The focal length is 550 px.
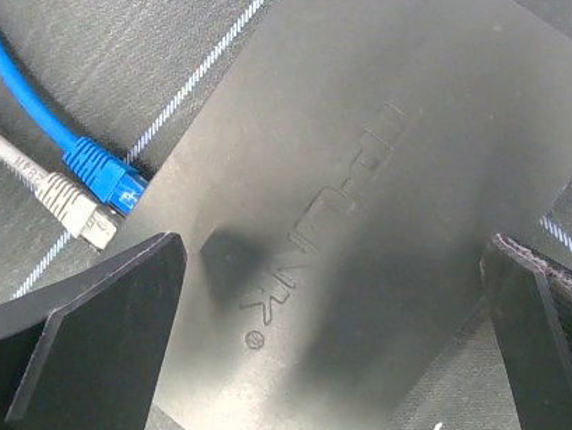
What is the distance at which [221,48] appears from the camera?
18.9 centimetres

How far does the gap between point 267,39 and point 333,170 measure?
0.043 meters

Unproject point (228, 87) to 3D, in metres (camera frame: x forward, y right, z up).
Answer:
(0.162, -0.017, 0.038)

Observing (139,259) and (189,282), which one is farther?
(189,282)

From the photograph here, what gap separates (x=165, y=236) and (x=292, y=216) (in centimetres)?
3.6

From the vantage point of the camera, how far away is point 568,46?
0.140 metres

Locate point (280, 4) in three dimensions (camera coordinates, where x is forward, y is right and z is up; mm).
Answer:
(158, -2, 61)

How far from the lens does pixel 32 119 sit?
0.675 feet

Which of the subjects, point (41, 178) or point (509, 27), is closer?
point (509, 27)

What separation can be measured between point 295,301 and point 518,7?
0.341ft

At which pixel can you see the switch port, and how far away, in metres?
(148,184), 0.170 metres

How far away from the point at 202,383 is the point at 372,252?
6.4 cm

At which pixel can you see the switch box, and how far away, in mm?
[382, 202], 154 mm

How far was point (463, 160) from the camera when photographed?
0.485ft

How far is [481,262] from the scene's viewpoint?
14.9cm

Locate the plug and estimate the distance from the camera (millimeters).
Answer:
(105, 172), 183 millimeters

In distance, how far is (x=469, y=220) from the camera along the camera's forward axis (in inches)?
5.85

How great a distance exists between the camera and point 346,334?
0.519ft

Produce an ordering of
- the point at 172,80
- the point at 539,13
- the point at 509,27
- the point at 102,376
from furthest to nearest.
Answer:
the point at 172,80
the point at 539,13
the point at 509,27
the point at 102,376

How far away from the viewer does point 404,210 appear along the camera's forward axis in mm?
152
